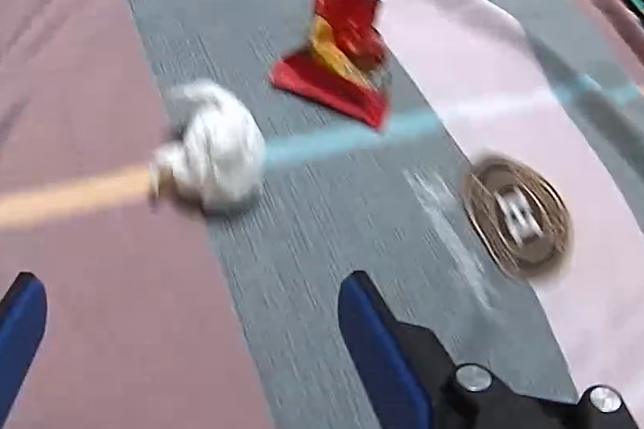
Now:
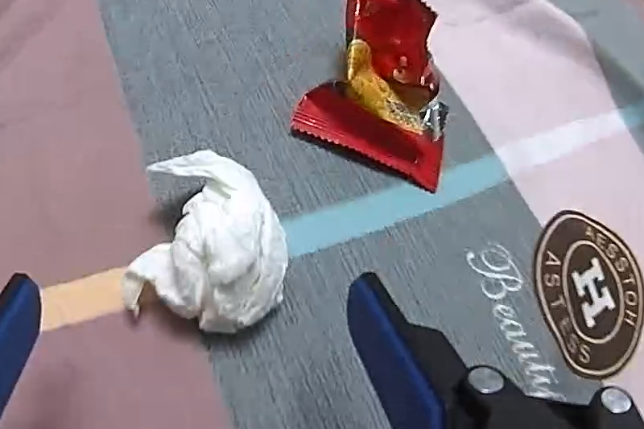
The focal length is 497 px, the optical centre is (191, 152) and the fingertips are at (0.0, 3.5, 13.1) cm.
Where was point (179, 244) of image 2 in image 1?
[188, 140]
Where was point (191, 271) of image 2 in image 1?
[197, 155]
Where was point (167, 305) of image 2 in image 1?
[179, 187]
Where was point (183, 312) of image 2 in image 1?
[190, 193]
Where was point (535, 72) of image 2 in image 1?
[474, 54]
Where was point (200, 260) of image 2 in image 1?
[204, 148]
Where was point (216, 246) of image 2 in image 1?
[215, 139]
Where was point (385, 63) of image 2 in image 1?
[342, 39]
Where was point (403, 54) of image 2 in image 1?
[357, 32]
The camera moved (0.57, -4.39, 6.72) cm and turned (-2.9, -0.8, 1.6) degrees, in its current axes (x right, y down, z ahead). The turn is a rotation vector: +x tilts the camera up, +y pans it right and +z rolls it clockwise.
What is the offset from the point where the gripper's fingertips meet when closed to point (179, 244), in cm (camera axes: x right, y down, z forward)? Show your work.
Same point in image 1: (188, 140)
Lens distortion: small
With the camera's turn undone = (188, 140) rotated by (2.9, 0.8, -1.6) degrees = (194, 115)
Disparity in y = 115 − 244 = -129 px
Pixels from centre = 115 − 152 = -37 px
Depth = (focal length × move down − pixels from centre × move ahead) / disparity = (497 × (-4.39) − (-37) × 6.72) / (-129) = (-2181.83 − (-248.64)) / (-129) = -1933.19 / (-129) = 15.0 cm
Right of the camera = (x − centre x) × depth / focal length = (179 − 191) × 15.0 / 497 = -0.4 cm
Down from the camera = (y − centre y) × depth / focal length = (244 − 152) × 15.0 / 497 = 2.8 cm
From the fingertips = (right, down, depth) − fingertips = (-0.4, 2.8, 15.0) − (0.0, 3.5, 13.1) = (-0.4, -0.7, 1.9) cm
Between the fingers? no
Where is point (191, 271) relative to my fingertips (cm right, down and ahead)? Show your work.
Same point in image 1: (197, 155)
Lens distortion: small
With the camera's turn undone = (197, 155) rotated by (2.9, 0.8, -1.6) degrees = (204, 130)
Disparity in y = 130 − 271 = -141 px
Pixels from centre = 130 − 152 = -22 px
Depth = (focal length × move down − pixels from centre × move ahead) / disparity = (497 × (-4.39) − (-22) × 6.72) / (-141) = (-2181.83 − (-147.84)) / (-141) = -2033.99 / (-141) = 14.4 cm
Right of the camera = (x − centre x) × depth / focal length = (191 − 191) × 14.4 / 497 = 0.0 cm
Down from the camera = (y − centre y) × depth / focal length = (271 − 152) × 14.4 / 497 = 3.4 cm
From the fingertips = (right, down, depth) − fingertips = (0.0, 3.4, 14.4) − (0.0, 3.5, 13.1) = (0.0, -0.1, 1.3) cm
Between the fingers? maybe
